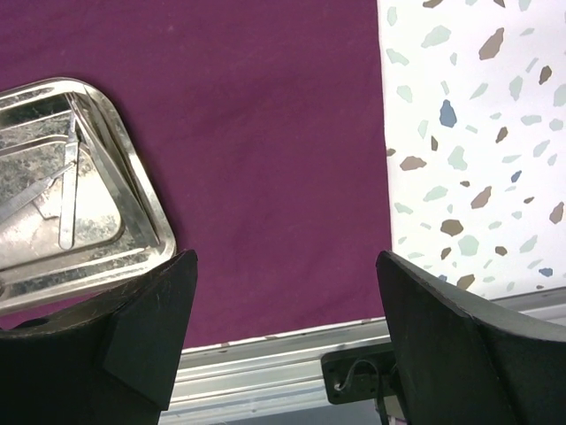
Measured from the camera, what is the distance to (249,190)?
0.278 m

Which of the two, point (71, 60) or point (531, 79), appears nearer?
point (71, 60)

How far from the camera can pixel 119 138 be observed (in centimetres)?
25.1

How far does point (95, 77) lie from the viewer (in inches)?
9.23

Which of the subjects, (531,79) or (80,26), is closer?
(80,26)

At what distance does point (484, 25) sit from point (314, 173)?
0.510 ft

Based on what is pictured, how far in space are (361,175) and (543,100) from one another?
0.148 m

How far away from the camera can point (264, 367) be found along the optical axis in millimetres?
365

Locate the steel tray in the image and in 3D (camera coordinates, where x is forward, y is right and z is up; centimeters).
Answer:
[146,197], at (27.2, -11.3, 1.6)

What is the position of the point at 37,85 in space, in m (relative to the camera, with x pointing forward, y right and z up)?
(0.233, -0.172, 0.090)

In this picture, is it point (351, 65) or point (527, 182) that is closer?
point (351, 65)

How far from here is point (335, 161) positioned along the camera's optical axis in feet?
0.891

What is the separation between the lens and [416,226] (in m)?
0.303

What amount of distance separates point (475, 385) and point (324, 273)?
0.245m

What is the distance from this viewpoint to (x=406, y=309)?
11.2 centimetres

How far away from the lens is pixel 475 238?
1.022 feet

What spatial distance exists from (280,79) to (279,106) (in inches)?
0.73

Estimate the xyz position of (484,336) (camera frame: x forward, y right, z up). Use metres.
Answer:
(0.068, 0.038, -0.023)
